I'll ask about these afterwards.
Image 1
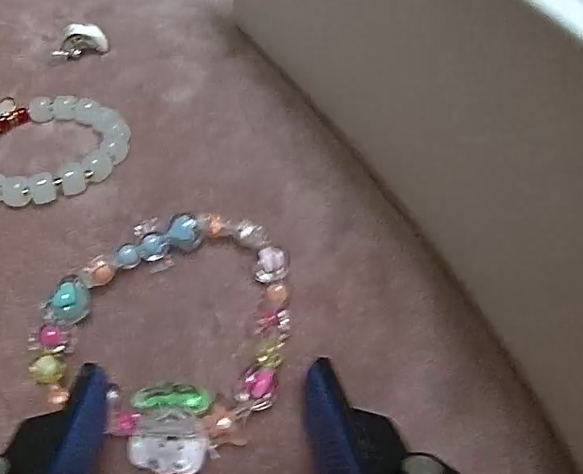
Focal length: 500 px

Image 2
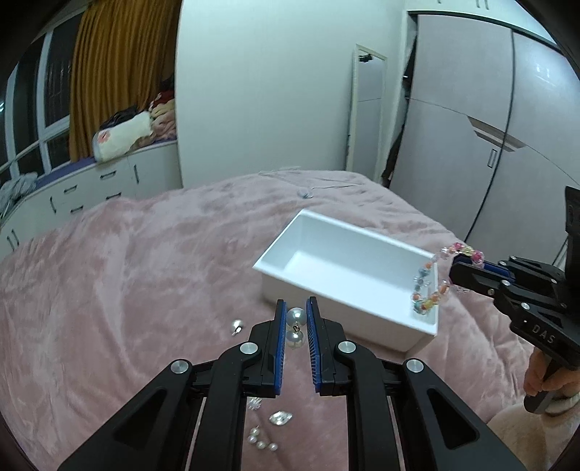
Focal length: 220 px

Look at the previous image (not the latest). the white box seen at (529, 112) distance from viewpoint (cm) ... 9.2
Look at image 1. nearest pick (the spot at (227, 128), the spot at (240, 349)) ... spot at (240, 349)
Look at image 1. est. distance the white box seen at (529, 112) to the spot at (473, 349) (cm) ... 7.3
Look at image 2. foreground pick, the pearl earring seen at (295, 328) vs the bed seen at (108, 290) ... pearl earring
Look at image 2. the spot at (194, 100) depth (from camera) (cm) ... 87.2
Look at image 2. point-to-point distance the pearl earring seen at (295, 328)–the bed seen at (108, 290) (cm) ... 40.7
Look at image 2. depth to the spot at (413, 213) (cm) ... 65.6
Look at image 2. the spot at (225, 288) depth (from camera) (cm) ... 39.7
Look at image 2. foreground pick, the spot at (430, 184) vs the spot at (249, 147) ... spot at (249, 147)
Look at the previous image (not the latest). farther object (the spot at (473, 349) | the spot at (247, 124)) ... spot at (247, 124)
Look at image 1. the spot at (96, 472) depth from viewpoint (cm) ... 10.3
